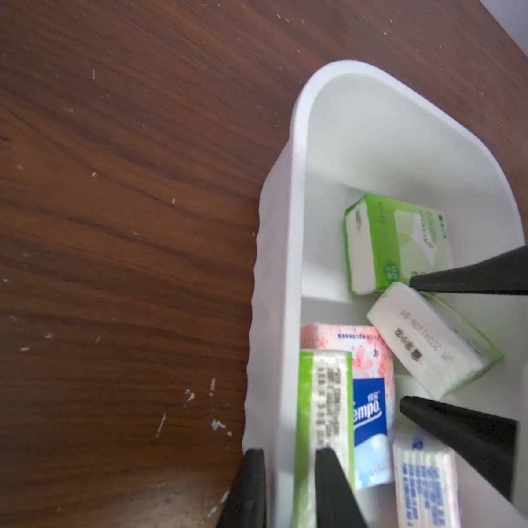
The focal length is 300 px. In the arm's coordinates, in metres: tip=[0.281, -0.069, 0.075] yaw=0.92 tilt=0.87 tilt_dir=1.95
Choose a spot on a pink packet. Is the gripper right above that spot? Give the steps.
Pink packet: pixel (357, 339)
Going straight down, the gripper lands at: (298, 454)
Offset right in the picture ≈ 0.046 m
Offset up in the picture ≈ 0.037 m
Picture right, in the arm's axes = (cos(yaw), sin(yaw)) = (cos(0.92), sin(0.92)) = (0.606, 0.796)
Picture up, in the arm's axes = (-sin(yaw), cos(yaw)) = (-0.796, 0.606)
Move = offset right × picture right + offset up × picture up = 0.046 × (0.606, 0.796) + 0.037 × (-0.796, 0.606) = (-0.002, 0.059) m
Goal = tip + move = (0.281, -0.069) + (-0.002, 0.059) = (0.279, -0.010) m
Length of the move = √((-0.002)² + 0.059²) = 0.059 m
Lined up (within 0.02 m)? 0.059 ≥ 0.02, so no
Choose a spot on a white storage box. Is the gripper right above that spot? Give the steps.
White storage box: pixel (372, 140)
Going straight down, the gripper lands at: (298, 454)
Offset right in the picture ≈ 0.059 m
Offset up in the picture ≈ 0.144 m
Picture right, in the arm's axes = (cos(yaw), sin(yaw)) = (cos(0.92), sin(0.92)) = (0.606, 0.796)
Picture up, in the arm's axes = (-sin(yaw), cos(yaw)) = (-0.796, 0.606)
Move = offset right × picture right + offset up × picture up = 0.059 × (0.606, 0.796) + 0.144 × (-0.796, 0.606) = (-0.079, 0.134) m
Goal = tip + move = (0.281, -0.069) + (-0.079, 0.134) = (0.202, 0.065) m
Length of the move = √((-0.079)² + 0.134²) = 0.156 m
Lined up (within 0.02 m)? 0.156 ≥ 0.02, so no
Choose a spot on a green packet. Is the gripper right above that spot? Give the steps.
Green packet: pixel (396, 233)
Going straight down, the gripper lands at: (298, 454)
Offset right in the picture ≈ 0.076 m
Offset up in the picture ≈ 0.095 m
Picture right, in the arm's axes = (cos(yaw), sin(yaw)) = (cos(0.92), sin(0.92)) = (0.606, 0.796)
Picture up, in the arm's axes = (-sin(yaw), cos(yaw)) = (-0.796, 0.606)
Move = offset right × picture right + offset up × picture up = 0.076 × (0.606, 0.796) + 0.095 × (-0.796, 0.606) = (-0.030, 0.118) m
Goal = tip + move = (0.281, -0.069) + (-0.030, 0.118) = (0.251, 0.049) m
Length of the move = √((-0.030)² + 0.118²) = 0.122 m
Lined up (within 0.02 m)? 0.122 ≥ 0.02, so no
